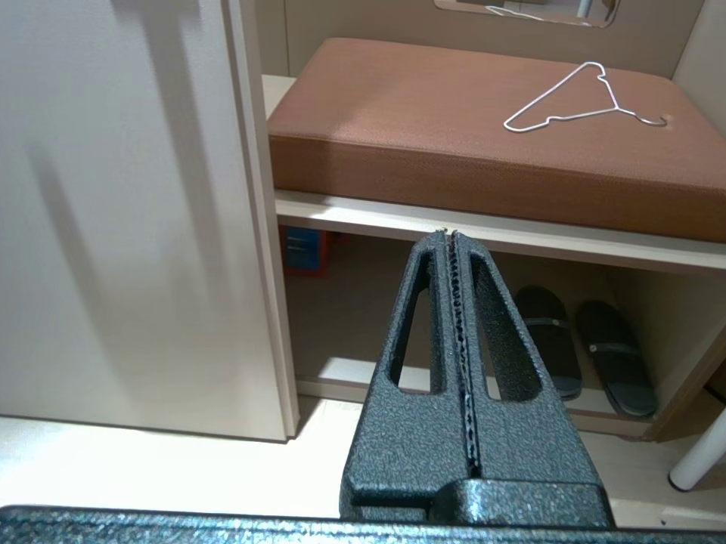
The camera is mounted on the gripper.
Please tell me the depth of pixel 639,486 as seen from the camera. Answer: 83.7 centimeters
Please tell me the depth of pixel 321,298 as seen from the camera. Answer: 107.0 centimeters
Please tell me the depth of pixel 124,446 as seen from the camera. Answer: 87.3 centimeters
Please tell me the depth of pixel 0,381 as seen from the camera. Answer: 84.7 centimeters
